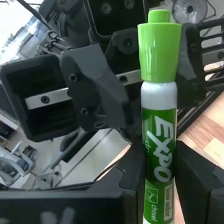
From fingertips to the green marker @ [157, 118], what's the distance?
2.7 centimetres

